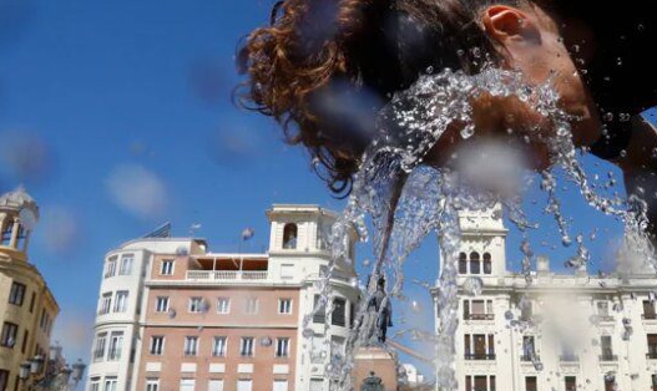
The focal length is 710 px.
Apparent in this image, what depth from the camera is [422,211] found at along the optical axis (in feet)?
6.72

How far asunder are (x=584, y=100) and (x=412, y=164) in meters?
0.39

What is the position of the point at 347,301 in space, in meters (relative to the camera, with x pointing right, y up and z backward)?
(1.29, -7.07, -47.30)

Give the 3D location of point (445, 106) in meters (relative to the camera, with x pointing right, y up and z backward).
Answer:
(0.23, 0.18, -1.38)

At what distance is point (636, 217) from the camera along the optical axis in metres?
1.69

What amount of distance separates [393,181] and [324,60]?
390 mm

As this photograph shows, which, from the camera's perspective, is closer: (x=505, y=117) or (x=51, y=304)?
(x=505, y=117)

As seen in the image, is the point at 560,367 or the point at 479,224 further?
the point at 560,367

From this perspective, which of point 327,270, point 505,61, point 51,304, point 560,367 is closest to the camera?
point 505,61

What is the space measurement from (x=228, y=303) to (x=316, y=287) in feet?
155

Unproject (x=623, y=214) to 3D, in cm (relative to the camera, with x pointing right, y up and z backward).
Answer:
(75, -5, -176)

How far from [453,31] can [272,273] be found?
47755mm

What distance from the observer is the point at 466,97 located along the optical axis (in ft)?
4.46

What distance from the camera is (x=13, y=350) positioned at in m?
41.8

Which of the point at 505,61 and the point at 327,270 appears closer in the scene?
the point at 505,61

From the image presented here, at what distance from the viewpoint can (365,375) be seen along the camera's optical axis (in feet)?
67.9

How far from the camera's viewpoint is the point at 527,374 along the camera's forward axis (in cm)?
4214

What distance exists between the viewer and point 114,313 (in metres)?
50.2

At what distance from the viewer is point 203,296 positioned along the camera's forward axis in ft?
161

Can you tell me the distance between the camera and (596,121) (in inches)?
55.9

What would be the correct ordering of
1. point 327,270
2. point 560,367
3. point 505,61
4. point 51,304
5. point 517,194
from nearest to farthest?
point 505,61
point 517,194
point 327,270
point 560,367
point 51,304

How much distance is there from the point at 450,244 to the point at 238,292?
47.5m

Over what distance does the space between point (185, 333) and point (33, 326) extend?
9.17 meters
